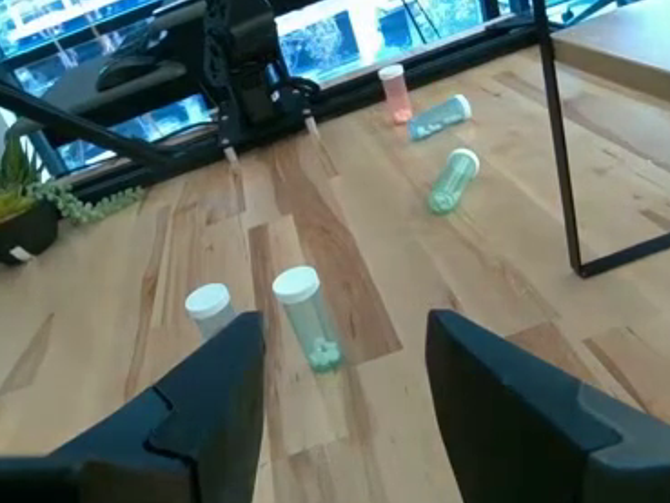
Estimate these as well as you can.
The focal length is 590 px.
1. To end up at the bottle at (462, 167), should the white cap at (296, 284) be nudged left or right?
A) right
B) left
A) right
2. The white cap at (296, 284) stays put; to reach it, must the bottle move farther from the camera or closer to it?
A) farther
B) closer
B) closer
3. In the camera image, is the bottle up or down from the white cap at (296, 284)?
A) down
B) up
B) up
